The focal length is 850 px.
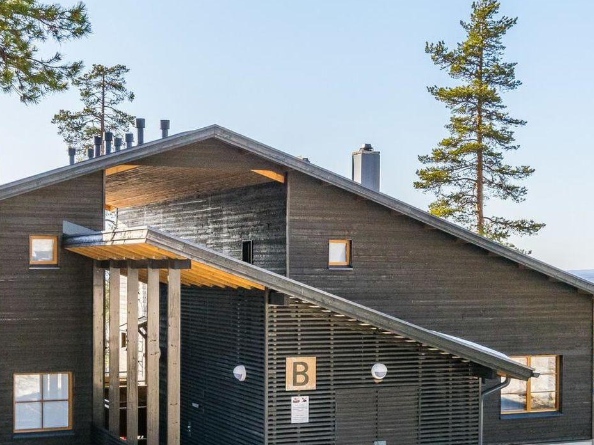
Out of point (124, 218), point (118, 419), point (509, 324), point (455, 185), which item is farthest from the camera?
point (455, 185)

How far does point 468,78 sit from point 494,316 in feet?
45.1

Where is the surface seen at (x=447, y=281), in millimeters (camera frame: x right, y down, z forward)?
(3003, 1178, 17233)

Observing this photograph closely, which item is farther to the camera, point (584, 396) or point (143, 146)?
point (584, 396)

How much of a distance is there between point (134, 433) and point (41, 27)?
7.45m

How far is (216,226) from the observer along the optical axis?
19.1 metres

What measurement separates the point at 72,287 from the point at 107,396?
2354mm

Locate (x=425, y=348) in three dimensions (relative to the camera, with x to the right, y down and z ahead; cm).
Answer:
(200, 198, 1350)

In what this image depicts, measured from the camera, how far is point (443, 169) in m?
29.7

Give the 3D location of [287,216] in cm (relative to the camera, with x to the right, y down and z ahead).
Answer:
(-19, -12, 1593)

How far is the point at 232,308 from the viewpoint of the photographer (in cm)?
1380

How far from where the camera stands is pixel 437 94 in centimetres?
2921

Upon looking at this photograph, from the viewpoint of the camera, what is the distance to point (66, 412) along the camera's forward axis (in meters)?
14.7

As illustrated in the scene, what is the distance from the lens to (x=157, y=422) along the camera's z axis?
12.6m

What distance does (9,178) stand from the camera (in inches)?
558

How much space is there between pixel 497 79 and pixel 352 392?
18.8 m

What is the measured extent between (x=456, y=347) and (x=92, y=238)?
231 inches

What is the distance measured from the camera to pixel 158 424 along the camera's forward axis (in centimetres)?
1352

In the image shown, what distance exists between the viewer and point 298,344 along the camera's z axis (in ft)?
41.6

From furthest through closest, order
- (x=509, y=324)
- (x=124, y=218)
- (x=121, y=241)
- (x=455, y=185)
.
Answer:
(x=455, y=185), (x=124, y=218), (x=509, y=324), (x=121, y=241)

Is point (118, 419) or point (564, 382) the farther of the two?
point (564, 382)

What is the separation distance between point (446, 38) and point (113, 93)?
14716mm

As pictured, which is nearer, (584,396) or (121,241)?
(121,241)
